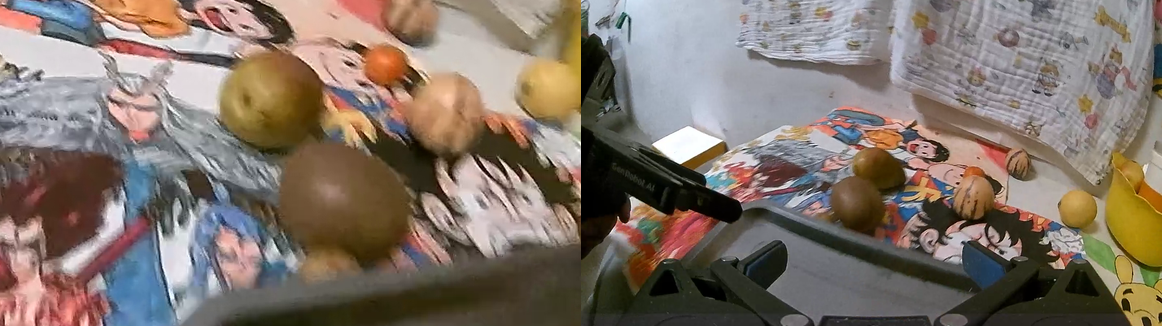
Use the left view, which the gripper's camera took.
What's the camera depth reading for the brown round fruit located at column 346, row 201, in meters?
0.258 m
Could you tell me whether the brown round fruit located at column 346, row 201 would fit into a gap 0.1 m wide? Answer yes or no.
Yes
Give me the direct distance from the brown round fruit located at column 346, row 201 to the yellow fruit located at column 548, row 90. Measure in meters.
0.309 m
How far back from the lens is the striped tan fruit located at column 446, row 115, in meters?
0.356 m
